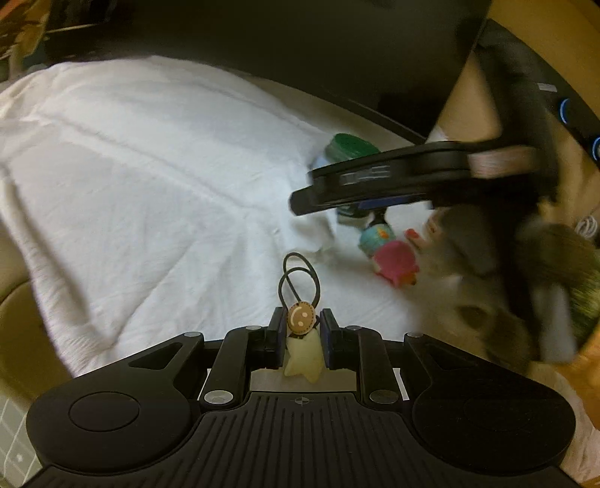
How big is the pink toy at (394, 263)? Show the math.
True size ≈ 4.6 cm
Endpoints: (387, 242), (402, 285)
Size in the image = √((402 − 387)² + (285 − 242)²) = 46 px
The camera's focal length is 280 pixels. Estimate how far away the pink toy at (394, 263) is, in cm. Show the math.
Depth = focal length × true size / size in the image = 280 × 4.6 / 46 = 28.0 cm
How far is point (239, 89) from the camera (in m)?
0.41
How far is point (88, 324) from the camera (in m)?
0.14
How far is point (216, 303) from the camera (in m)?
0.20
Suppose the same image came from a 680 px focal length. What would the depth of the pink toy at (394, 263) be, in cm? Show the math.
Depth = focal length × true size / size in the image = 680 × 4.6 / 46 = 68.0 cm
